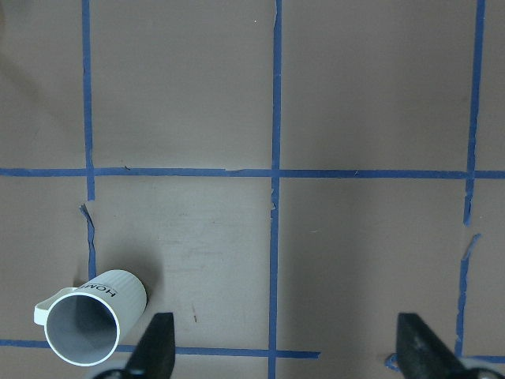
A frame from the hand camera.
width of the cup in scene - 8 centimeters
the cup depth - 45 centimeters
